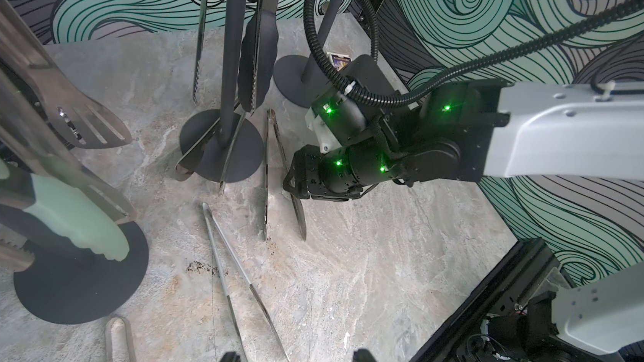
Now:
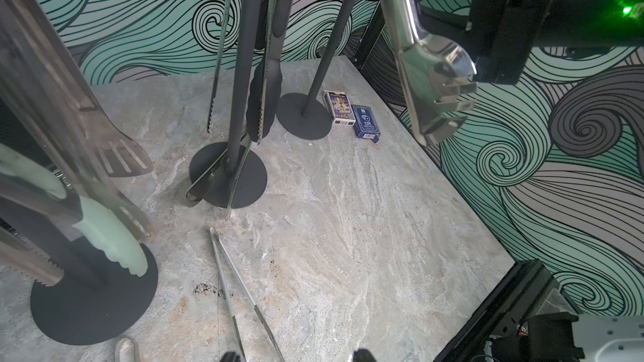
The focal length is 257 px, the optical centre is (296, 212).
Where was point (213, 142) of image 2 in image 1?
[205, 109]
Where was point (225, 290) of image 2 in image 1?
[219, 268]
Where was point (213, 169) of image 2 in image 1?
[205, 140]
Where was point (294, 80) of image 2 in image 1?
[293, 41]
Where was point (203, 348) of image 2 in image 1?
[197, 327]
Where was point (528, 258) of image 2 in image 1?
[531, 236]
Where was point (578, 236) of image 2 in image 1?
[585, 215]
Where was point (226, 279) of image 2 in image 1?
[220, 257]
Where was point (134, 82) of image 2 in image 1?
[115, 39]
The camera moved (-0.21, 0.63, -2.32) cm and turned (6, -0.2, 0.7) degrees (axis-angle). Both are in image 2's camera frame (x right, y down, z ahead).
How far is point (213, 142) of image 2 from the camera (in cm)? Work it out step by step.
In image 1: (205, 109)
Lens distortion: small, but non-square pixels can throw off triangulation
Depth by eye ~ 51.0 cm
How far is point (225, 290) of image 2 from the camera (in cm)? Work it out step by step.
In image 1: (219, 268)
Lens distortion: small
With the camera's turn undone = (219, 268) rotated by (-6, 0.2, -0.7) degrees = (219, 298)
Shift in y = 298 - 290 = 8 px, too small to triangulate
Depth by eye ~ 38.5 cm
